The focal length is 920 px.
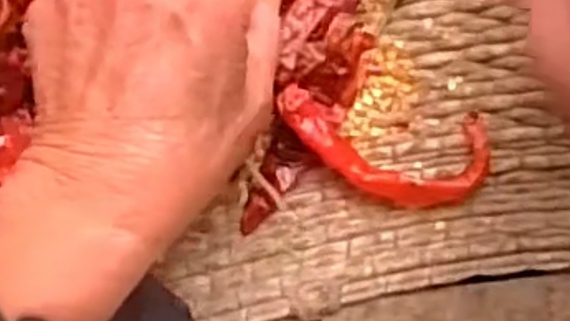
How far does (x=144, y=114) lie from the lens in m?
0.285

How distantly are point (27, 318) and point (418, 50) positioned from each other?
185 mm

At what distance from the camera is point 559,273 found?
0.368 meters

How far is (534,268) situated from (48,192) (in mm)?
194

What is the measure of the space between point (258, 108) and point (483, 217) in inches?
4.43

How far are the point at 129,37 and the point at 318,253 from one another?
129 mm

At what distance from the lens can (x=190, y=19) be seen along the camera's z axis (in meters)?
0.284

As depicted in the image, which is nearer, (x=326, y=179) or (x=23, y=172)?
(x=23, y=172)

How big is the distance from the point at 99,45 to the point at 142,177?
44mm

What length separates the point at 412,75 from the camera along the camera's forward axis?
0.372 m

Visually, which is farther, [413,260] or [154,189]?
[413,260]

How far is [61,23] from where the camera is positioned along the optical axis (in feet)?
0.974

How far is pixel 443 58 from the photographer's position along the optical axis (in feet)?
1.208

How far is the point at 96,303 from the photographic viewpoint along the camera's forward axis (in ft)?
0.924

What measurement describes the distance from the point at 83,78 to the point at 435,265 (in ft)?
0.528

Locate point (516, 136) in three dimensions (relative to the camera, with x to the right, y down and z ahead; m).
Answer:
(0.091, -0.009, 0.362)

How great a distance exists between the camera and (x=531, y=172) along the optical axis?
0.362 m

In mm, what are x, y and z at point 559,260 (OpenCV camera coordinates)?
(110, 40, 365)

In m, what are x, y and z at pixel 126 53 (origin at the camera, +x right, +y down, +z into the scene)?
(-0.049, -0.033, 0.287)

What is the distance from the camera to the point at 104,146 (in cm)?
28.7

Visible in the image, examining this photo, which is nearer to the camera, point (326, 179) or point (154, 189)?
point (154, 189)
